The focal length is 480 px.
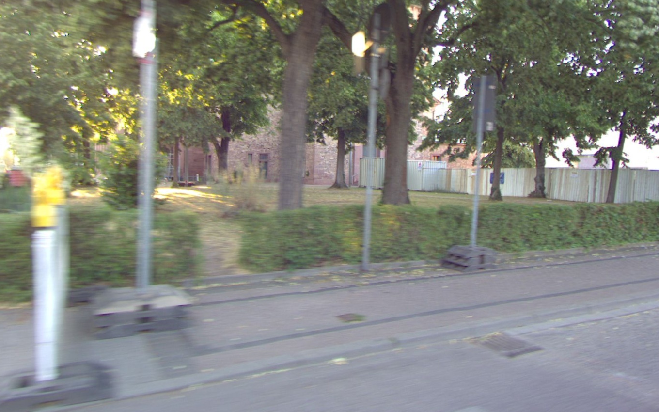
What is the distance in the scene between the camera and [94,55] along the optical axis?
28.8 feet

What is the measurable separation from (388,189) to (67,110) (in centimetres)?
1272

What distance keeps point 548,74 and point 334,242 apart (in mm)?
12276

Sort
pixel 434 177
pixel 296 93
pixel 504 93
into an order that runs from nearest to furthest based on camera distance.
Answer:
1. pixel 296 93
2. pixel 504 93
3. pixel 434 177

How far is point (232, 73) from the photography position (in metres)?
14.5

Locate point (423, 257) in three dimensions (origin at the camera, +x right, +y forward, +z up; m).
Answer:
(1.55, 8.03, -0.81)

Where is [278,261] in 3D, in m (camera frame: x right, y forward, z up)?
(-0.74, 6.92, -0.77)

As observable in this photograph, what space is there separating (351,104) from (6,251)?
84.1 feet

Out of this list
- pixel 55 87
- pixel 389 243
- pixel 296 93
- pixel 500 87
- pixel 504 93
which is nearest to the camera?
pixel 296 93

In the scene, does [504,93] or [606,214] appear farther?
[504,93]

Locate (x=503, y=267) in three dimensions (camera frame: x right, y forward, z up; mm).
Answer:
(2784, 7894, -934)

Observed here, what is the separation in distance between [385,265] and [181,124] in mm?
24249

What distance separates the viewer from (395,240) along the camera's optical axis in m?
7.91

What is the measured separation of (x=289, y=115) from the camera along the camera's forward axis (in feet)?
23.9

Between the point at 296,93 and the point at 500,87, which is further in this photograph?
the point at 500,87

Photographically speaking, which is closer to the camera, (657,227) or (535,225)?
(535,225)

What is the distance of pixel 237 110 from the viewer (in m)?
36.9

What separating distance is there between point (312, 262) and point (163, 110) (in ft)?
78.3

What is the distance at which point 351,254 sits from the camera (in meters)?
7.46

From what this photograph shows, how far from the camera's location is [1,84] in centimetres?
1529

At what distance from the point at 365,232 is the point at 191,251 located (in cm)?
254

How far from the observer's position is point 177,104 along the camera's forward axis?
2956 centimetres

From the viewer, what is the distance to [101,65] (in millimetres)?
9127
